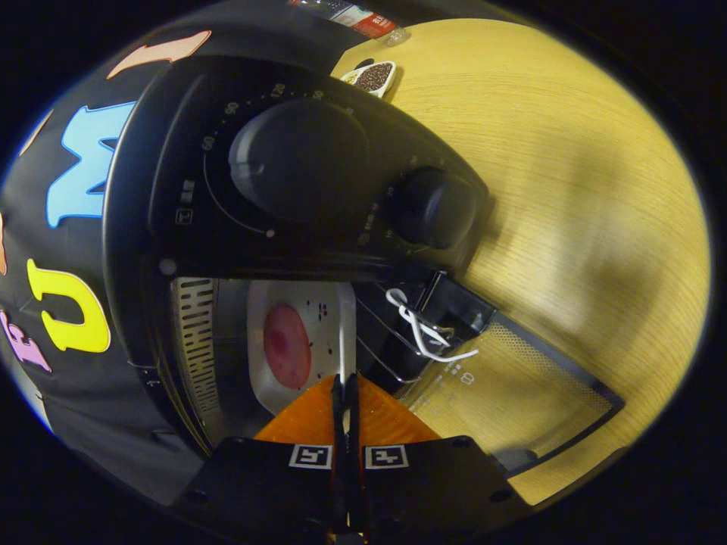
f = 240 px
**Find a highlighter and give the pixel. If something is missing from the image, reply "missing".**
missing

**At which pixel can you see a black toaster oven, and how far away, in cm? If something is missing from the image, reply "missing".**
<163, 182>, 4.5 cm

